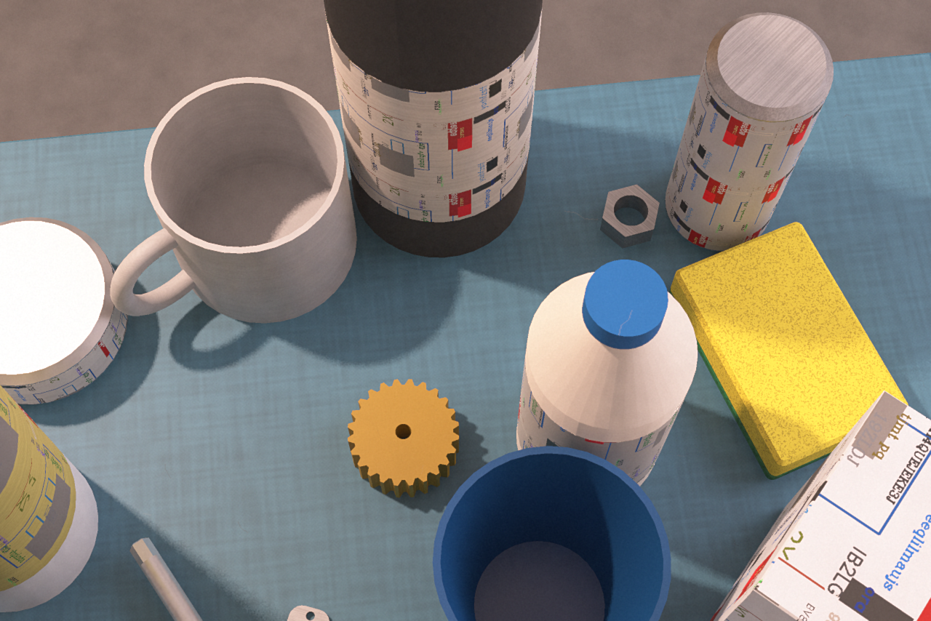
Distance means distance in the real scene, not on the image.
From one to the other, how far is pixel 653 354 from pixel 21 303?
301mm

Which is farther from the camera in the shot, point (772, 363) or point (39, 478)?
point (772, 363)

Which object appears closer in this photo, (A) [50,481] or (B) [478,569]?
(A) [50,481]

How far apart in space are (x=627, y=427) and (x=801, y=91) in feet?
0.521

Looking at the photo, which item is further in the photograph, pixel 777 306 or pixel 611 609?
pixel 777 306

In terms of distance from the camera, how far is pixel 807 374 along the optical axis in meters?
0.638

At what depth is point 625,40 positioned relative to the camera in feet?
5.046

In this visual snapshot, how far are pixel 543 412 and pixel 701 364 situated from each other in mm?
140

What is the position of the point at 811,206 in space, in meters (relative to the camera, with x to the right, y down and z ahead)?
(0.174, -0.052, 0.700)

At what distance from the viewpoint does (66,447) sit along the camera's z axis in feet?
2.134

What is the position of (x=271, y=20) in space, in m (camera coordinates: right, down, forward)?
(-0.216, -0.322, 1.547)

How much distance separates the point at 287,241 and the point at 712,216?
7.89 inches

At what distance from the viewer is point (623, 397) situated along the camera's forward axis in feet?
1.718

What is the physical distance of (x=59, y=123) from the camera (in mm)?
1496

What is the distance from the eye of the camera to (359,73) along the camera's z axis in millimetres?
553

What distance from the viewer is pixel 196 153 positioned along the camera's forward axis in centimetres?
66.6

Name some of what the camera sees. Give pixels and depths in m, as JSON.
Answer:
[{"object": "nut", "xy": [633, 201], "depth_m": 0.693}, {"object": "can", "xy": [746, 128], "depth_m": 0.578}]

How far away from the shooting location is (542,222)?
696 mm
